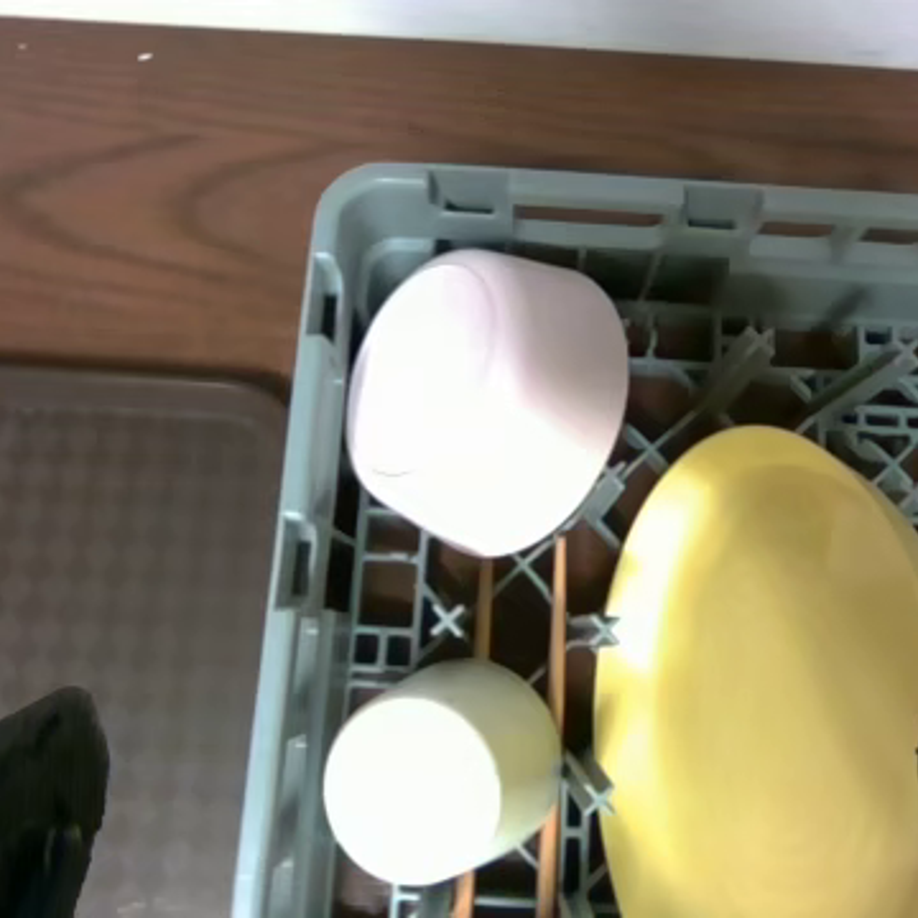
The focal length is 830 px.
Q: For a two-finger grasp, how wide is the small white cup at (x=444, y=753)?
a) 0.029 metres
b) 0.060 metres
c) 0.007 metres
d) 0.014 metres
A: b)
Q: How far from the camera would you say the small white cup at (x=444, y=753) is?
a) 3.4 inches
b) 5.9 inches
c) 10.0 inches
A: c)
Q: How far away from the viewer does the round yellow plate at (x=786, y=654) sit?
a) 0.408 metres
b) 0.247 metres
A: b)
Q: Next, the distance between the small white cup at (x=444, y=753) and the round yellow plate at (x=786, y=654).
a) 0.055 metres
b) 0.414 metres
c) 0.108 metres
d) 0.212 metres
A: c)
